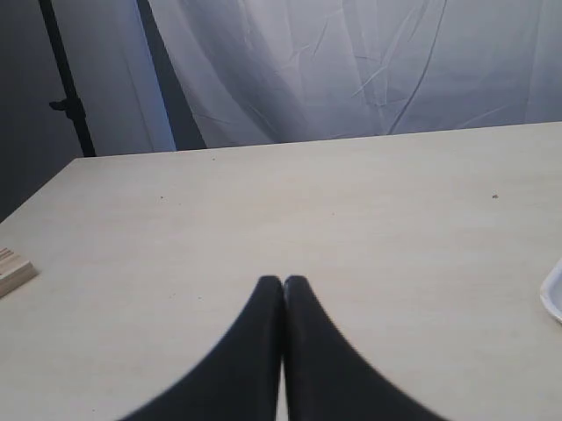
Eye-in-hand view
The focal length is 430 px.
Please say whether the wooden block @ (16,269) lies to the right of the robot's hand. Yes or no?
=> no
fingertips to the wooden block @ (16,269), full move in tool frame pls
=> left: 25.5 cm, down: 14.7 cm, forward: 26.6 cm
